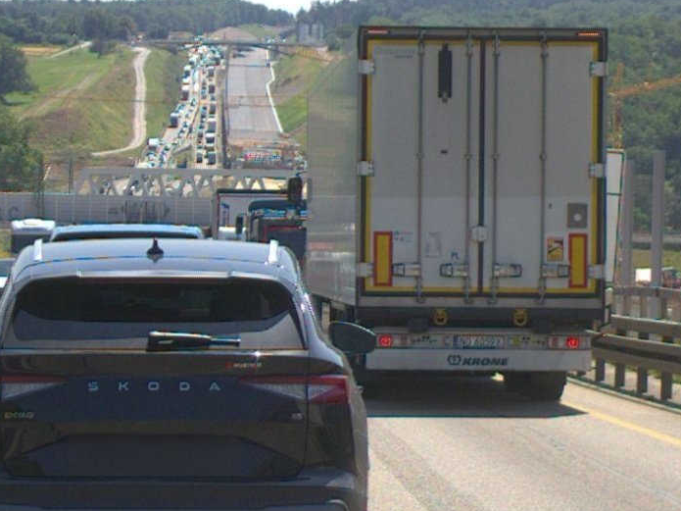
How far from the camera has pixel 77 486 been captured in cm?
1317

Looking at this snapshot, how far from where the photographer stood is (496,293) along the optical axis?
34552mm

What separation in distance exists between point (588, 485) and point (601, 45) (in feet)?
40.1

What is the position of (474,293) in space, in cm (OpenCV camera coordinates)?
(137, 39, 3453)

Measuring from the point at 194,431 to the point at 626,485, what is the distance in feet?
34.4

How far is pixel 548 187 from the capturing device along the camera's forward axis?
3463 cm

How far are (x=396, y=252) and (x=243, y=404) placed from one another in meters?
21.3

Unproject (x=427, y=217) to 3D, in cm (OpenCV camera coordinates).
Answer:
(89, -39, 3460)

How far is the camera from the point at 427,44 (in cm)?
3445

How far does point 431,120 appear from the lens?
34591 millimetres

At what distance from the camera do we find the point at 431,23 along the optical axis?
34600 millimetres

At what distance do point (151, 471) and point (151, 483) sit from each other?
79mm

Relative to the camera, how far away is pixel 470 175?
34604mm

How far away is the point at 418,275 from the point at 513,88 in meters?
2.14

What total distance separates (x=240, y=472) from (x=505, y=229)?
21.7 meters

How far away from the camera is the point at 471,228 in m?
34.6

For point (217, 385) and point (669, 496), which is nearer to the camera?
point (217, 385)

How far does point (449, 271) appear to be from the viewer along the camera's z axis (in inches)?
1362

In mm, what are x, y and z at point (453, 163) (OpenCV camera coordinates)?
(1158, -936, 34586)
